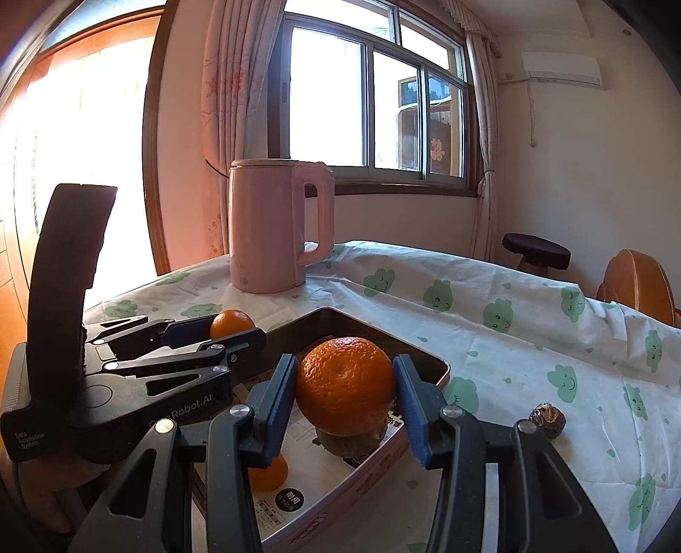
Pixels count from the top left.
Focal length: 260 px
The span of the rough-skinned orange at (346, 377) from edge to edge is 41 mm.
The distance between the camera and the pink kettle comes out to 397 mm.
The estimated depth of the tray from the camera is 141 mm.
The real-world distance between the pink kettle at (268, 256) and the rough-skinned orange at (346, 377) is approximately 333 mm.
